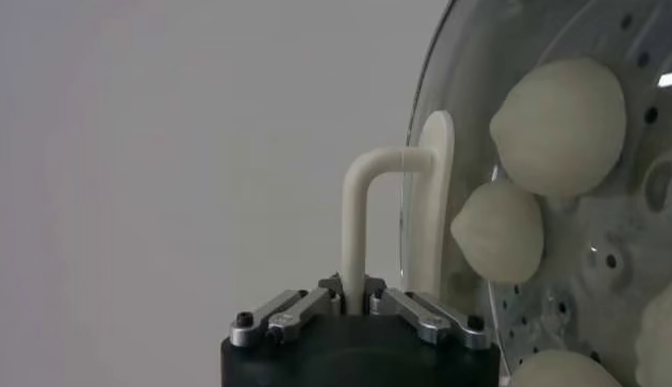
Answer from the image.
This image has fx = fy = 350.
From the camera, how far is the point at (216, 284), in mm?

539

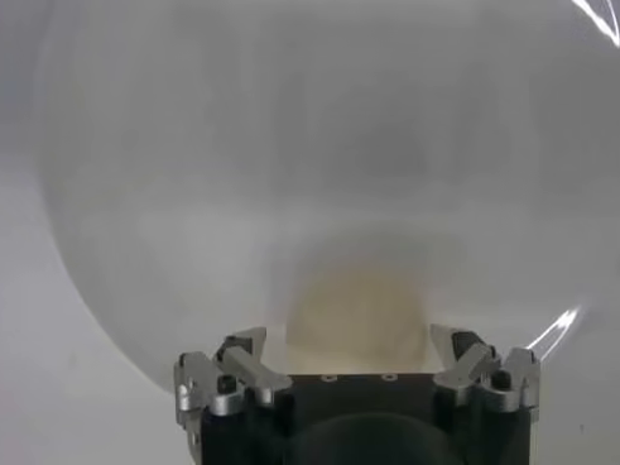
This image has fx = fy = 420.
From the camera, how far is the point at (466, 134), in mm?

227

